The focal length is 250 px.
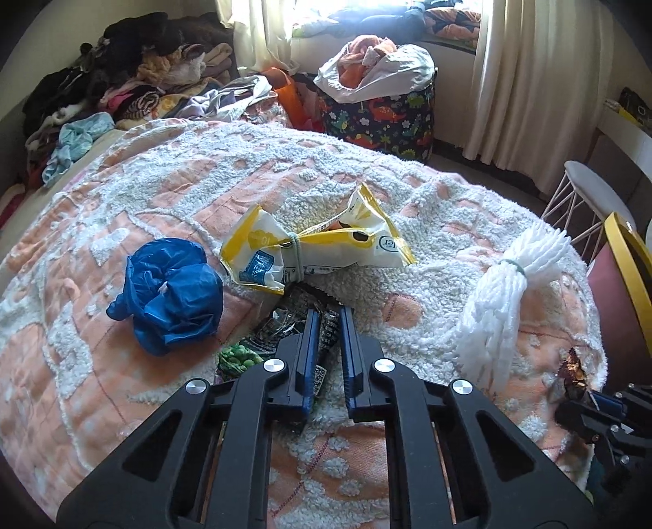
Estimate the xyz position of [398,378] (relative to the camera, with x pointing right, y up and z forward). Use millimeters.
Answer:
(23, -38, 71)

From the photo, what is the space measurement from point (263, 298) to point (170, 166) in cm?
23.9

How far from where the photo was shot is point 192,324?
109 mm

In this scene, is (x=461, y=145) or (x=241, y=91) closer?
(x=241, y=91)

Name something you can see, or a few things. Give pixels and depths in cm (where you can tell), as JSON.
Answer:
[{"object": "black snack wrapper", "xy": [322, 342]}, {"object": "yellow snack bag", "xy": [313, 254], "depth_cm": 13.3}]

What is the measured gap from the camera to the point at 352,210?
16.5 centimetres

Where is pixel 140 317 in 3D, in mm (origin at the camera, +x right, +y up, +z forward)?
(-100, -32, 107)

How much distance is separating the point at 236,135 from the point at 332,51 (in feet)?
4.213

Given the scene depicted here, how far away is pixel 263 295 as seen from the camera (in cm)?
14.4

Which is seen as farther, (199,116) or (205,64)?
(205,64)

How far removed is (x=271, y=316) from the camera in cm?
13.0

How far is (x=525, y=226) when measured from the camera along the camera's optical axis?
182 mm

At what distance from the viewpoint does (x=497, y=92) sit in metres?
0.701

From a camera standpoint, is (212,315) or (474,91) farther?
(474,91)

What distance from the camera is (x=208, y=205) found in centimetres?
19.0

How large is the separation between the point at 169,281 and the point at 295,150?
0.180m

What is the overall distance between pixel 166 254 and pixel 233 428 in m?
0.117

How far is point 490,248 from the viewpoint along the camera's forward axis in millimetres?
167
